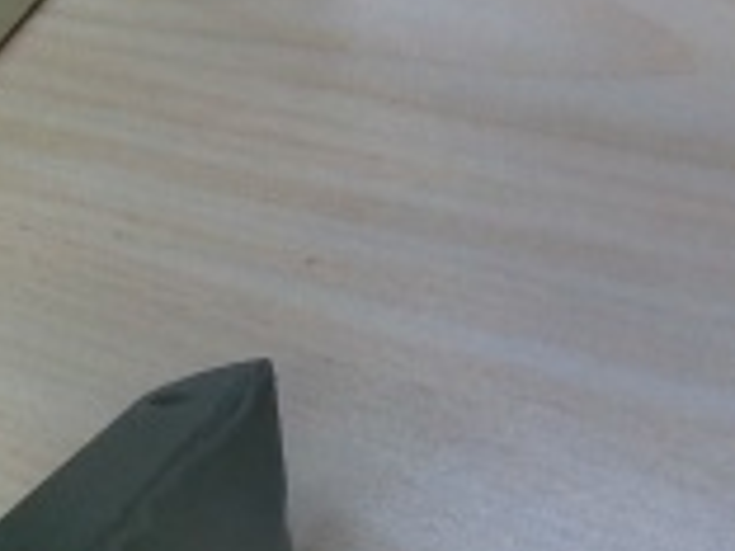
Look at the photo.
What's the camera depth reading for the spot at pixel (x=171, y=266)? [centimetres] Approximately 16.9 cm
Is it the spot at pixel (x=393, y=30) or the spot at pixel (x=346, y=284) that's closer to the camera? The spot at pixel (x=346, y=284)
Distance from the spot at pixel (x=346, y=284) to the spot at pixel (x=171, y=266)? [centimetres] Approximately 2.8 cm
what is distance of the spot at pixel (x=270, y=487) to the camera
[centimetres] Approximately 9.9 cm
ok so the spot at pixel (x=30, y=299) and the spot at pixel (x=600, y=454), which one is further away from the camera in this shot The spot at pixel (x=30, y=299)
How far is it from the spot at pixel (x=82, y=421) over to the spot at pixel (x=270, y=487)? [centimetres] Approximately 6.5 cm
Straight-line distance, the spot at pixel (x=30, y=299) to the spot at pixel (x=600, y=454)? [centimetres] Approximately 9.1 cm
